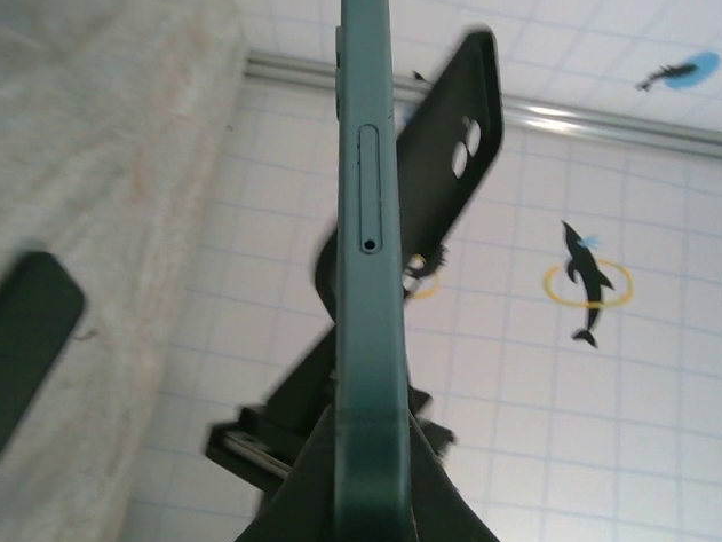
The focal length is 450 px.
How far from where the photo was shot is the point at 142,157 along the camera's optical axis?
1.334ft

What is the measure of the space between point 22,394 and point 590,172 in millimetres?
760

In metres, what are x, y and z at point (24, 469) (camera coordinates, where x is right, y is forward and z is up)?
(-0.242, 0.317, -0.142)

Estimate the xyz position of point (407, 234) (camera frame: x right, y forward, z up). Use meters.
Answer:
(0.023, 0.216, 0.018)

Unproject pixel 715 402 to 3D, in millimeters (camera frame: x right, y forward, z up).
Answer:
(511, 640, -190)

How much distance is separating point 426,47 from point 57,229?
1.727ft

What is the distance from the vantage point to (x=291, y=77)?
69.5 centimetres

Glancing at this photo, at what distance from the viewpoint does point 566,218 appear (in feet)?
2.27

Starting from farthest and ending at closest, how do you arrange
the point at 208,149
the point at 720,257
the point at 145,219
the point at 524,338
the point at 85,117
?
the point at 720,257, the point at 524,338, the point at 208,149, the point at 145,219, the point at 85,117

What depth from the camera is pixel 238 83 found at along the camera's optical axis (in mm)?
630

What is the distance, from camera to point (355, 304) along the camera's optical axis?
72 mm

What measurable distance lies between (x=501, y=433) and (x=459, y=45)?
1.793ft

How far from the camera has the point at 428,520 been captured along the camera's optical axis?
5.4cm

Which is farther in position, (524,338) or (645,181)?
(645,181)

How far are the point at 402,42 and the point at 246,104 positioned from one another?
25.7cm

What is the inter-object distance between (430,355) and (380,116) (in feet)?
1.89

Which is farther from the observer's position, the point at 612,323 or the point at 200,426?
the point at 612,323

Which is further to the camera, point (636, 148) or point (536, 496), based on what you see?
point (636, 148)

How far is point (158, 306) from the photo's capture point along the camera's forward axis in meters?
0.50

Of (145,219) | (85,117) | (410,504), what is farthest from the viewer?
(145,219)

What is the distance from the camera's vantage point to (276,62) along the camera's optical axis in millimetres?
692

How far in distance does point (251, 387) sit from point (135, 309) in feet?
0.72

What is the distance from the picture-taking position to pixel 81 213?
333 mm
